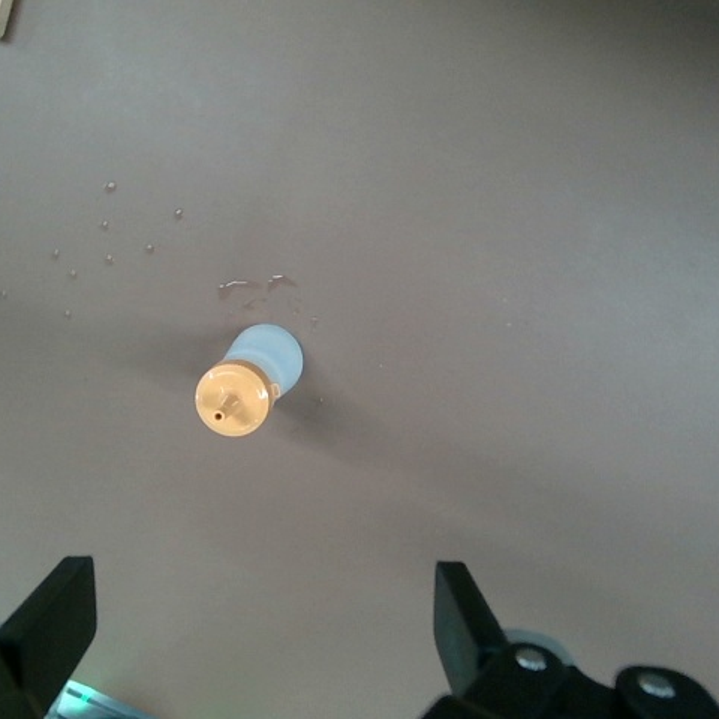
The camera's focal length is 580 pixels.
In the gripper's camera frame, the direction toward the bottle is up.
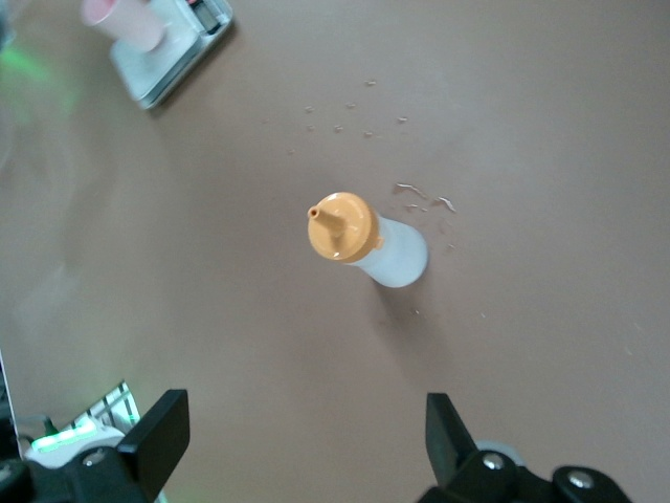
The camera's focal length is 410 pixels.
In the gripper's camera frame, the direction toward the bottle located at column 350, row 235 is up.
